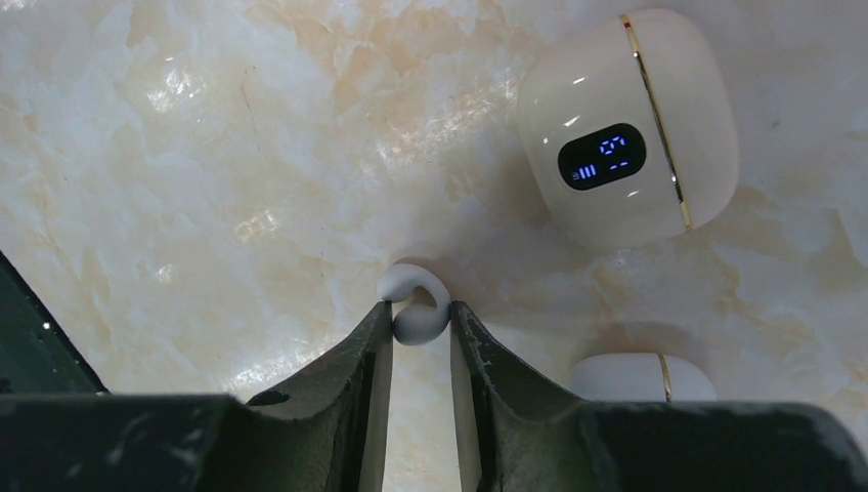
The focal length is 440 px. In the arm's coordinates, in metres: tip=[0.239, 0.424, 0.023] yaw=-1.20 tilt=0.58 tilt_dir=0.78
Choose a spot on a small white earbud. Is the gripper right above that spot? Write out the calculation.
Small white earbud: at (420, 320)
Spot straight below the gripper: (422, 310)
Error right in the picture ≈ 0.000 m
Error up in the picture ≈ -0.003 m
Picture right, in the arm's axes = (cos(yaw), sin(yaw)) = (cos(-1.20), sin(-1.20)) = (0.362, -0.932)
Picture up, in the arm's axes = (-sin(yaw), cos(yaw)) = (0.932, 0.362)
Move = error right × picture right + error up × picture up = 0.000 × (0.362, -0.932) + (-0.003) × (0.932, 0.362) = (-0.003, -0.001) m
New position = tip + move = (0.239, 0.424) + (-0.003, -0.001) = (0.236, 0.423) m
Length of the move = √((-0.003)² + (-0.001)²) = 0.003 m
Lined up (within 0.02 m)? 0.003 < 0.02, so yes
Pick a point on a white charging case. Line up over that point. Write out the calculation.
White charging case: at (627, 125)
Spot straight below the gripper: (422, 310)
Error right in the picture ≈ 0.052 m
Error up in the picture ≈ 0.063 m
Picture right, in the arm's axes = (cos(yaw), sin(yaw)) = (cos(-1.20), sin(-1.20)) = (0.362, -0.932)
Picture up, in the arm's axes = (-sin(yaw), cos(yaw)) = (0.932, 0.362)
Move = error right × picture right + error up × picture up = 0.052 × (0.362, -0.932) + 0.063 × (0.932, 0.362) = (0.078, -0.026) m
New position = tip + move = (0.239, 0.424) + (0.078, -0.026) = (0.317, 0.398) m
Length of the move = √(0.078² + (-0.026)²) = 0.082 m
Already lined up (within 0.02 m)? 0.082 ≥ 0.02, so no
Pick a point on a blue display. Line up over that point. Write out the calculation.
Blue display: at (601, 158)
Spot straight below the gripper: (422, 310)
Error right in the picture ≈ 0.048 m
Error up in the picture ≈ 0.055 m
Picture right, in the arm's axes = (cos(yaw), sin(yaw)) = (cos(-1.20), sin(-1.20)) = (0.362, -0.932)
Picture up, in the arm's axes = (-sin(yaw), cos(yaw)) = (0.932, 0.362)
Move = error right × picture right + error up × picture up = 0.048 × (0.362, -0.932) + 0.055 × (0.932, 0.362) = (0.069, -0.025) m
New position = tip + move = (0.239, 0.424) + (0.069, -0.025) = (0.308, 0.399) m
Length of the move = √(0.069² + (-0.025)²) = 0.073 m
Already lined up (within 0.02 m)? 0.073 ≥ 0.02, so no
